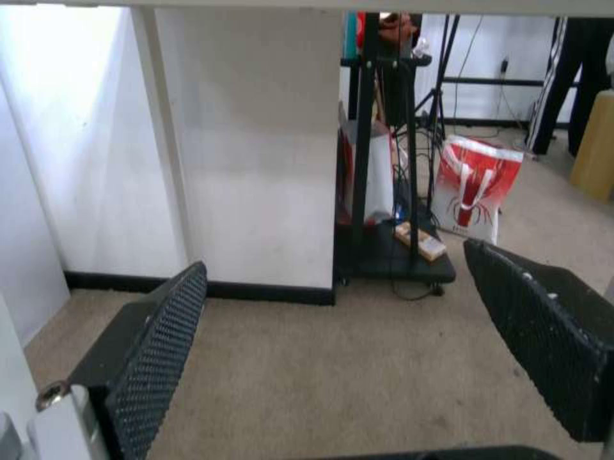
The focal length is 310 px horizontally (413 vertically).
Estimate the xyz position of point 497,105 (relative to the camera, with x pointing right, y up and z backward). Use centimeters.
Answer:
(166.8, 87.6, -274.5)

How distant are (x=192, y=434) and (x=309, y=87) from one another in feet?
2.246

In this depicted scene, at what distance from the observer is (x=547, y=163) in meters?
2.113

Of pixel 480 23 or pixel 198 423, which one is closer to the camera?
pixel 198 423

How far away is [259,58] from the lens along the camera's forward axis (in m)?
0.767

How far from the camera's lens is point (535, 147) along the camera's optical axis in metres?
2.193

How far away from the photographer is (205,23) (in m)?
0.743

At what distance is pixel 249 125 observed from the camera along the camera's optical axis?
83.0cm

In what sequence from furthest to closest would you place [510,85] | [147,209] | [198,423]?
[510,85], [147,209], [198,423]

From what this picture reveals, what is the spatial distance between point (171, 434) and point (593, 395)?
0.807 meters

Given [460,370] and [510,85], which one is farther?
[510,85]

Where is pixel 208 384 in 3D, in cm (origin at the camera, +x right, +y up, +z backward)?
(-26.3, -28.9, -80.5)

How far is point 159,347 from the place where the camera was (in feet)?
0.286

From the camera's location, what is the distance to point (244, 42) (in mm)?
756

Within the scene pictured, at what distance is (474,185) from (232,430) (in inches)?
44.10

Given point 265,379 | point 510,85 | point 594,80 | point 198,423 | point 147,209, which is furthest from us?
point 510,85

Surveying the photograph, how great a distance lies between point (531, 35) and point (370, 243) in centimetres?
247.7

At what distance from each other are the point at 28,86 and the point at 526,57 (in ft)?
10.722

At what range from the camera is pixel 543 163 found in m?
2.112

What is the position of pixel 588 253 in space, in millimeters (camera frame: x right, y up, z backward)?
(1169, -51, -1297)

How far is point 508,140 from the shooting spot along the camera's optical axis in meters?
2.518

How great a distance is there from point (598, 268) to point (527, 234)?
0.257 metres

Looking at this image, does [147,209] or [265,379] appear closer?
[265,379]
